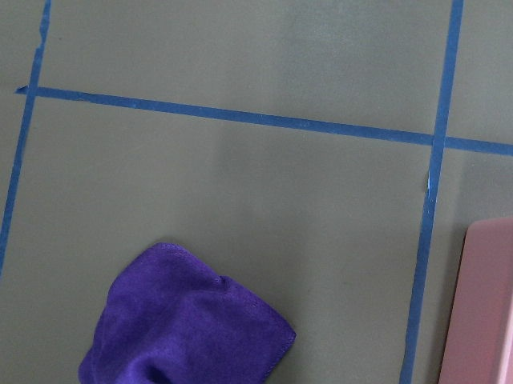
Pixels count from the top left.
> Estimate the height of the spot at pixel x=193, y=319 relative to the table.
0.032 meters
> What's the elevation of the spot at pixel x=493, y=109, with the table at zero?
0.000 meters
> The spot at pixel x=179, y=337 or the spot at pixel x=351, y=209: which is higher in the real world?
The spot at pixel x=179, y=337
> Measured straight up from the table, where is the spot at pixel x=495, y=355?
0.093 meters
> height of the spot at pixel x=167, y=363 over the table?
0.065 meters
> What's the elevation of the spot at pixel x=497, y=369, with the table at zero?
0.098 meters
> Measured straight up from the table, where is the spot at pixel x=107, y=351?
0.033 meters
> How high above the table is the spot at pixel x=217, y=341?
0.020 meters
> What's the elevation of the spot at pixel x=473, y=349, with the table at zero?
0.058 meters
